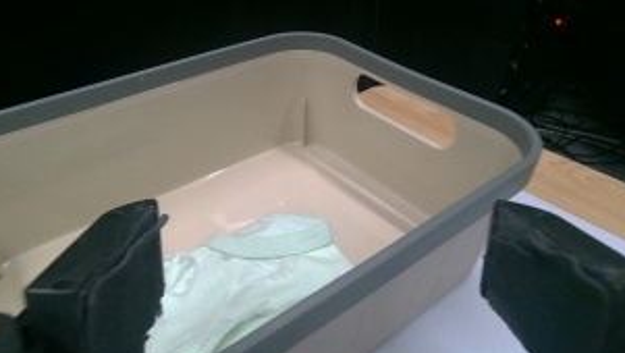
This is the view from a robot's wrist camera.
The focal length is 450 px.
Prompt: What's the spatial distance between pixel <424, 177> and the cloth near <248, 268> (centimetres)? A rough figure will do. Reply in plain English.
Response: I'd say 13 centimeters.

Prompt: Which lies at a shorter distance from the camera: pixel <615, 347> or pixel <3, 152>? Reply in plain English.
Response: I'd say pixel <615, 347>.

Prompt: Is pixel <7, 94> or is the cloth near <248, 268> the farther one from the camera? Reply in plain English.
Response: Looks like pixel <7, 94>.

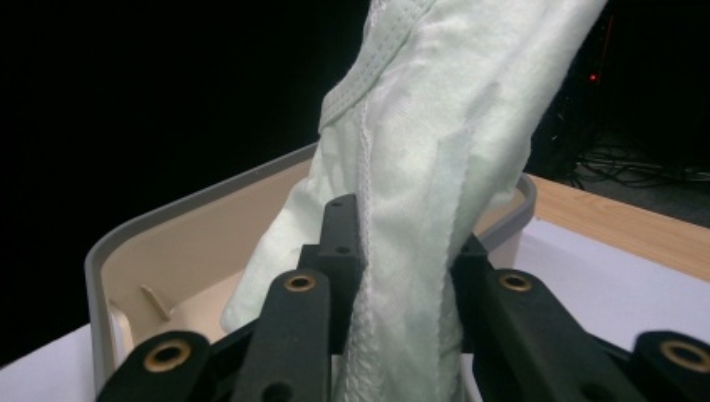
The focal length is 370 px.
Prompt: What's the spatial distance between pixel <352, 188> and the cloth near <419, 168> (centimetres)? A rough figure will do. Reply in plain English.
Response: I'd say 4 centimeters.

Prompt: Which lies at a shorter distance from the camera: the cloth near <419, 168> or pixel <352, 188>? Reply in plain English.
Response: I'd say the cloth near <419, 168>.

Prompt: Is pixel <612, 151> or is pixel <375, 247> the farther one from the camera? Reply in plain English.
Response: Looks like pixel <612, 151>.

